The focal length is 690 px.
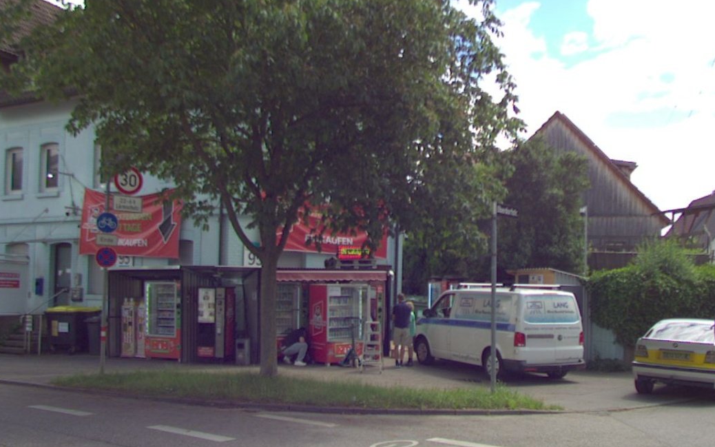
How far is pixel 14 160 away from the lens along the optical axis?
2324 centimetres

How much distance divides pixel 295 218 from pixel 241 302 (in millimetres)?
6882

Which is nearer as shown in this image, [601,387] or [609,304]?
[601,387]

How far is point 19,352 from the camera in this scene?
19252 millimetres

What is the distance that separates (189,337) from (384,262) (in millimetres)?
6251

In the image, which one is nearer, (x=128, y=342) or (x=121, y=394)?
(x=121, y=394)

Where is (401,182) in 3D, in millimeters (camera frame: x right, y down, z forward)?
(757, -656, 11647)

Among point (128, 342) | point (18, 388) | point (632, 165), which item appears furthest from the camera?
point (632, 165)

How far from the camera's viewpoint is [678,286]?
1605 centimetres

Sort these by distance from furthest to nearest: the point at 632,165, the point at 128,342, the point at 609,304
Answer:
1. the point at 632,165
2. the point at 128,342
3. the point at 609,304

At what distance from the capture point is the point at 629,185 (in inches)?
1041

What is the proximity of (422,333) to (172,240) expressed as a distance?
7273 mm

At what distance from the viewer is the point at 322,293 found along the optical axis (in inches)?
659

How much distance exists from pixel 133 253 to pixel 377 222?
9.44m

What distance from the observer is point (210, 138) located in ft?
46.0

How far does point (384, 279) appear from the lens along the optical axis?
59.5ft

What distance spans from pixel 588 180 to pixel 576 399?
28.5 feet

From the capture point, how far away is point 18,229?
22312 millimetres

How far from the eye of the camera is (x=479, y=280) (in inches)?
768

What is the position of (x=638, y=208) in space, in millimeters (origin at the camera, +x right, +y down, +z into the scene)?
(10884, -567, 26387)

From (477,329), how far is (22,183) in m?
15.7

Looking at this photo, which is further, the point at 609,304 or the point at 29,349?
the point at 29,349

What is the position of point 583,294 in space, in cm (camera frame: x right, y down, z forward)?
(563, 172, 1690)
